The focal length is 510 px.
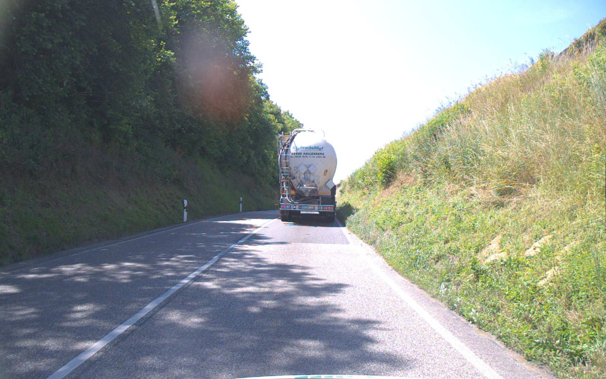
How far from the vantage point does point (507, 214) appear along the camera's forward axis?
28.9ft

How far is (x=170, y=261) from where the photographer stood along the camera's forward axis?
10.0 m

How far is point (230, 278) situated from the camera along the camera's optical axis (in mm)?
8341

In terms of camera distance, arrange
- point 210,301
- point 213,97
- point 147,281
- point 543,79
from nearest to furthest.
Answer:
1. point 210,301
2. point 147,281
3. point 543,79
4. point 213,97

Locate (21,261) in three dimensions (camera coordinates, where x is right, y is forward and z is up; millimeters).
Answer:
(-5508, 9808, -1383)

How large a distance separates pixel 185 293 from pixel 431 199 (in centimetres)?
685

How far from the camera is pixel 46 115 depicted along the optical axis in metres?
16.4

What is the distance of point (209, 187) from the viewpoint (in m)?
34.1

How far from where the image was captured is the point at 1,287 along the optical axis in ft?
24.2

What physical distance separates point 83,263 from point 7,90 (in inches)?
374

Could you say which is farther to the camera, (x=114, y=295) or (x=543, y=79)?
(x=543, y=79)

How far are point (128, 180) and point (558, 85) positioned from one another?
15.6 meters

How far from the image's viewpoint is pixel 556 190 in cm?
822

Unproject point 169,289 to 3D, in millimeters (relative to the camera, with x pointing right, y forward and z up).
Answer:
(-2005, 7375, -1421)

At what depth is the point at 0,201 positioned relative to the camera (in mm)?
11677

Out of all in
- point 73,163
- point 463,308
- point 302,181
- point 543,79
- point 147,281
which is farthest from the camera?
point 302,181

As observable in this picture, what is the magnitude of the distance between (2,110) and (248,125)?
29.8 meters

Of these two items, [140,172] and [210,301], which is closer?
[210,301]

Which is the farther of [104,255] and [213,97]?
[213,97]

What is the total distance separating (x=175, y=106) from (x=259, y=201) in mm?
23642

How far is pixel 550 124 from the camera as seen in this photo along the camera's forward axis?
9531mm

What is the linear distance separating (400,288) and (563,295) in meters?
2.52

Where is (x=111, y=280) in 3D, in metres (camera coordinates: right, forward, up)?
(-3.12, 8.11, -1.43)
